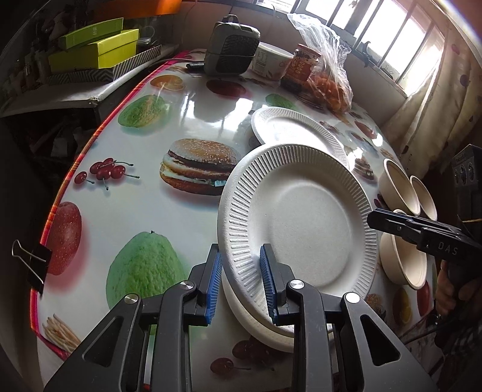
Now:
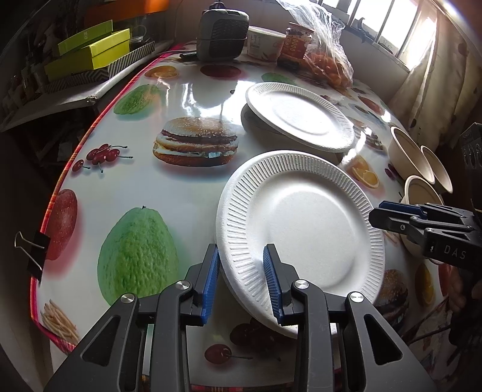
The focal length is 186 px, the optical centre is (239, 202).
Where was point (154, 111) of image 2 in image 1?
[160, 126]
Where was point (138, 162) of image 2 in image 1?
[145, 183]
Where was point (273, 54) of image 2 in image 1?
[277, 74]
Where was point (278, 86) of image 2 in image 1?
[281, 112]
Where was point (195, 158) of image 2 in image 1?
[202, 185]
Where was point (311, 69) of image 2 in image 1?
[312, 92]
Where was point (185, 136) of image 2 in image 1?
[191, 160]
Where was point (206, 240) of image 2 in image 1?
hidden
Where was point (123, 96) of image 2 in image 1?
[127, 104]
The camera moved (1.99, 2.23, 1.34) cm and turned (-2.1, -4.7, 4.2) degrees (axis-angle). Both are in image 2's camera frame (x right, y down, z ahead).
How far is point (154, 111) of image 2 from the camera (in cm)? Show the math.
In image 1: (160, 126)
Lens distortion: too large to triangulate
Depth: about 21.1 cm
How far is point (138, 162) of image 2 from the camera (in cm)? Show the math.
In image 1: (145, 183)
Lens distortion: too large to triangulate
Depth: about 16.8 cm
